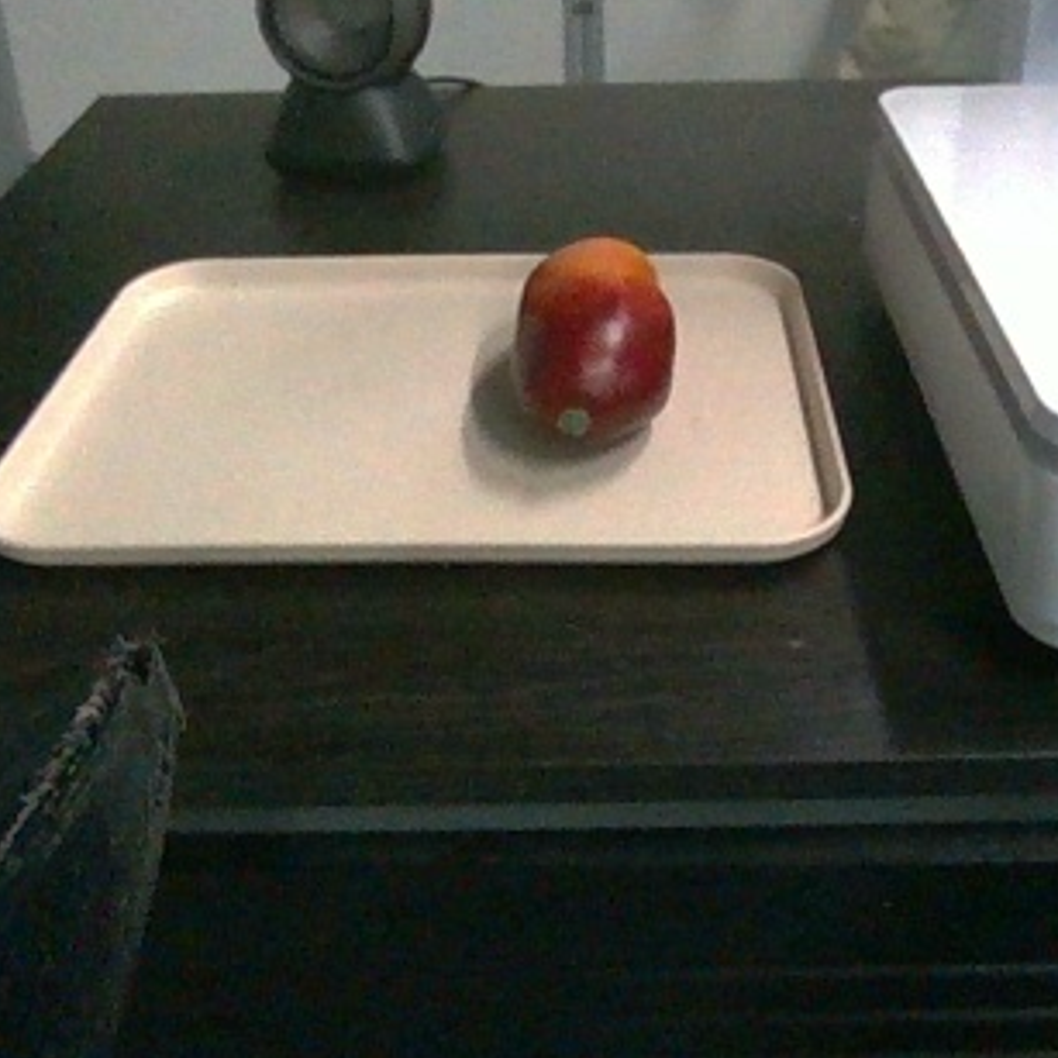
Identify the round black scanner and give its position relative to the camera as x, y, z in inches, using the axes x right, y up, z backward.
=> (-5.7, 7.3, -29.4)
With the camera at the origin and axes x right, y up, z backward, what are the coordinates of the dark red mango in inches?
=> (-0.2, 0.6, -19.5)
